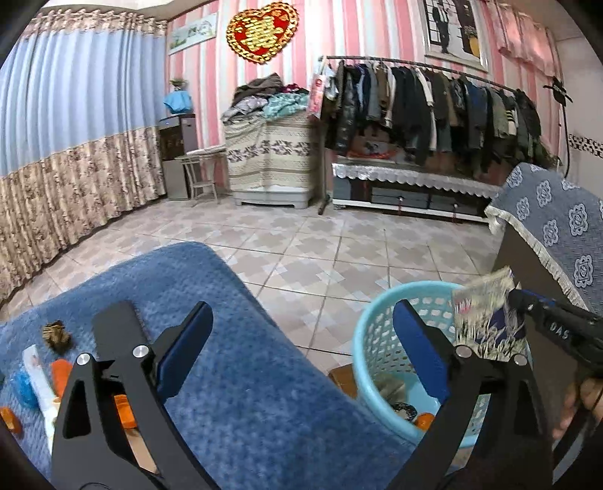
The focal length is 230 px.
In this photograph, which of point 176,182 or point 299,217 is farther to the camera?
point 176,182

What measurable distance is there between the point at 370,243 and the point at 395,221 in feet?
1.593

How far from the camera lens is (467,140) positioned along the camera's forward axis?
1325 mm

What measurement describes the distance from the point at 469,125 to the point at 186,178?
281.1 cm

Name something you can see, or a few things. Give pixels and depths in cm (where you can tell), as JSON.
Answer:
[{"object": "white tube", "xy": [38, 384]}, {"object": "black phone", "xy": [116, 332], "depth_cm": 20.4}, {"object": "light blue basket", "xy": [371, 339]}, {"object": "blue blanket", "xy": [234, 395], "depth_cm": 17.4}, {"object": "wrapper", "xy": [486, 320], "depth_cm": 16.9}, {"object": "brown crumpled ball", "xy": [56, 333]}]

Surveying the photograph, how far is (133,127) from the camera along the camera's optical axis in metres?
1.894

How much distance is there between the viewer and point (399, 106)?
1.362 meters

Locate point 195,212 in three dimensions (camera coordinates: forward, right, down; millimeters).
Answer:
(2048, -1009, -261)

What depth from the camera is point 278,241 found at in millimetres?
1496

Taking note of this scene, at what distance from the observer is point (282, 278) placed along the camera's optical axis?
114.5 centimetres

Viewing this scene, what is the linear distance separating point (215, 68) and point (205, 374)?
9.389ft

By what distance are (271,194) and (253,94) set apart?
91.1 centimetres

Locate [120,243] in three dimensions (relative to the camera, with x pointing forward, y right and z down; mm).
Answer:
(1526, -1534, 29)

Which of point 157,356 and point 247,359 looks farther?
point 247,359

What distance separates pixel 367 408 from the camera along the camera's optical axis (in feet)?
0.532

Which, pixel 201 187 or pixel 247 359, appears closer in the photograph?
pixel 247 359

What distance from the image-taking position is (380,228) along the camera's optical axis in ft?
5.364

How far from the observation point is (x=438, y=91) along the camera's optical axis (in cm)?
123.6
